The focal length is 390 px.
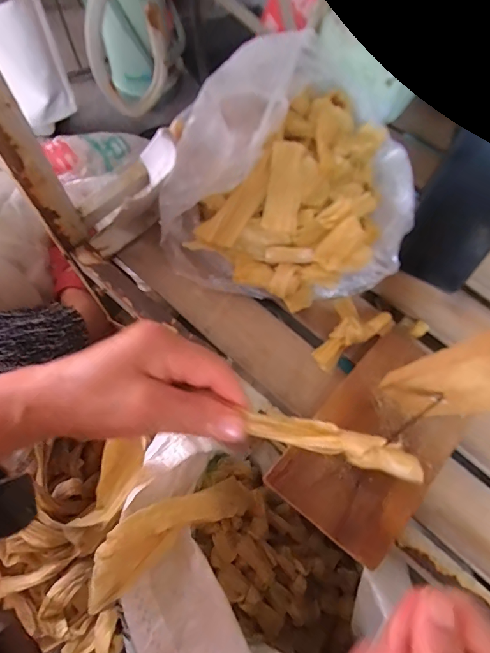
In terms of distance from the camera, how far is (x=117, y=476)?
0.328 meters

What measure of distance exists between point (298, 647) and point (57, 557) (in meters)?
0.320

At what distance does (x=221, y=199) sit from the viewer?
37.1cm

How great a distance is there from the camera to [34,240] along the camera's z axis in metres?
0.604

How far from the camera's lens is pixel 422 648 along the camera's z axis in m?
0.171

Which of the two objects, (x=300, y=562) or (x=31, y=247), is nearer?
(x=300, y=562)

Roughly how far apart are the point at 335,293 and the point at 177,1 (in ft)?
3.417

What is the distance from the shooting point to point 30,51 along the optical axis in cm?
67.1

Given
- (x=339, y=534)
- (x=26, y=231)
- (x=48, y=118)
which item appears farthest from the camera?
(x=48, y=118)

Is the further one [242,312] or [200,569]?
[242,312]

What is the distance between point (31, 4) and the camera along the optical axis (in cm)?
61.5

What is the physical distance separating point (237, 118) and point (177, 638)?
1.435 feet

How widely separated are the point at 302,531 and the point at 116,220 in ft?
1.293

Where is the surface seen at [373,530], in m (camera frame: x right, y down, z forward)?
(0.097, 0.153, 0.293)

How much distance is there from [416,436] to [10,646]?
42.4cm

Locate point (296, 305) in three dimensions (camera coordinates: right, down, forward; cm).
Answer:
(4.9, -2.0, 36.9)

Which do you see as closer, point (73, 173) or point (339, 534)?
point (339, 534)

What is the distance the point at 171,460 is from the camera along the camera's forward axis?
324 millimetres

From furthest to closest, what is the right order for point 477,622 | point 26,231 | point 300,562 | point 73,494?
1. point 26,231
2. point 73,494
3. point 300,562
4. point 477,622

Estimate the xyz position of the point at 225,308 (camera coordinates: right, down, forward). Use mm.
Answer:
(-19, -18, 379)

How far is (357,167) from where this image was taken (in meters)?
0.401

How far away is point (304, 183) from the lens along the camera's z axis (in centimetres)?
37.0

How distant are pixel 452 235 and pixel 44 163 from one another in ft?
1.170
